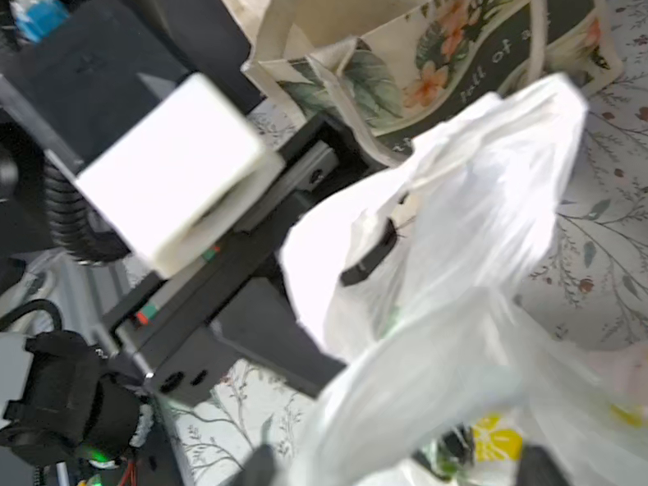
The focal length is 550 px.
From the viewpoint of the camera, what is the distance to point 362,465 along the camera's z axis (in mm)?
104

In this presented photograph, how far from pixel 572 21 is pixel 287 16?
0.246m

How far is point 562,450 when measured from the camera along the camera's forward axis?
15.0 centimetres

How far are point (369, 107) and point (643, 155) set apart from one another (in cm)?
25.7

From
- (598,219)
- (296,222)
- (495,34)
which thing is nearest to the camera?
(296,222)

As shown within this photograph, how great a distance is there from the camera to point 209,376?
0.615 feet

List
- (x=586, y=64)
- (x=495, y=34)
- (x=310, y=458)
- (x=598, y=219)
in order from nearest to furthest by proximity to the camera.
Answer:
1. (x=310, y=458)
2. (x=495, y=34)
3. (x=598, y=219)
4. (x=586, y=64)

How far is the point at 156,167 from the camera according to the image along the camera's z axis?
0.364ft

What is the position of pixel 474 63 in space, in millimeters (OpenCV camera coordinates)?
(122, -138, 426)

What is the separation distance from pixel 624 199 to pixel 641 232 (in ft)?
0.106

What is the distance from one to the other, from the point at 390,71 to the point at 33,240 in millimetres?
227

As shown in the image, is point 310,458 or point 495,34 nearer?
point 310,458

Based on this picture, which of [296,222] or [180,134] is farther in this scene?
[296,222]

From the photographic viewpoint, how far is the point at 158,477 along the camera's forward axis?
22.00 inches

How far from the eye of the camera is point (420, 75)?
15.03 inches

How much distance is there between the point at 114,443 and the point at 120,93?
0.510m

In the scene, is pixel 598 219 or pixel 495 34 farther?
pixel 598 219

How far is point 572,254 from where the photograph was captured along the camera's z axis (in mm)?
454

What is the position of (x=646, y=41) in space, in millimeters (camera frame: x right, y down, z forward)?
(325, -190, 498)

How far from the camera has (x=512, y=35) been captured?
42.8 centimetres

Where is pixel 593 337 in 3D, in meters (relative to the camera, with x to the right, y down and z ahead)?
(0.212, 0.069, 0.421)

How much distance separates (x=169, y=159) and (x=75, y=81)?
23mm

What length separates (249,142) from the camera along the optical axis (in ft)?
0.376
